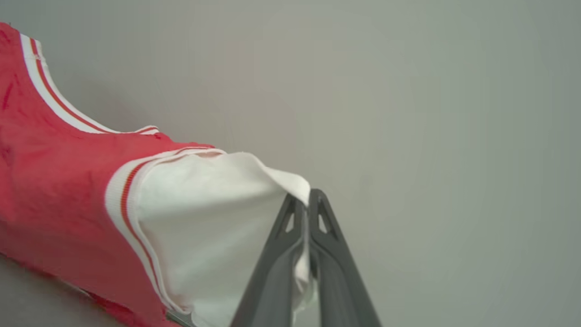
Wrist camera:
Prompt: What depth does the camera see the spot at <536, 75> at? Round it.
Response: It's about 27 centimeters away.

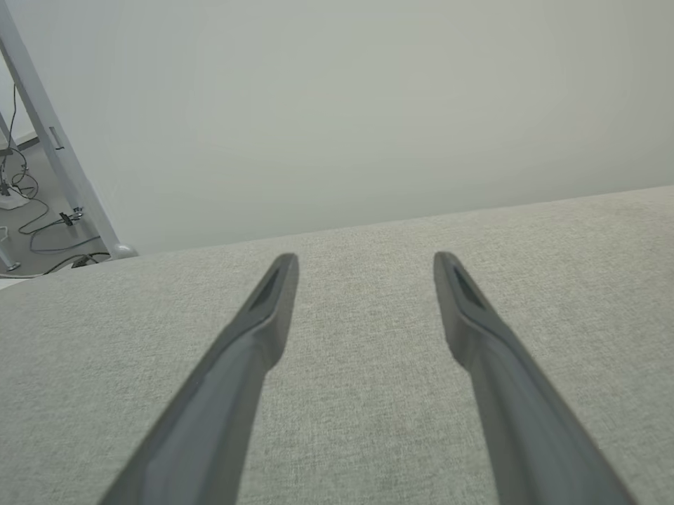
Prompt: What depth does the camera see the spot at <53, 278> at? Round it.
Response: It's about 36 centimeters away.

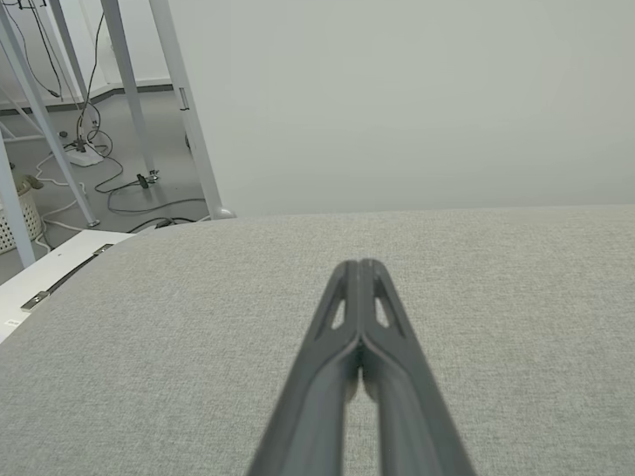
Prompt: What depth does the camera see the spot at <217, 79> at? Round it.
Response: It's about 65 centimeters away.

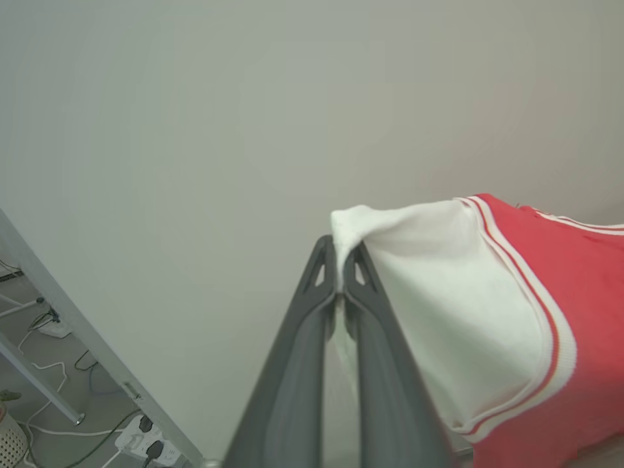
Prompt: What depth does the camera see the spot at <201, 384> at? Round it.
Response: It's about 42 centimeters away.

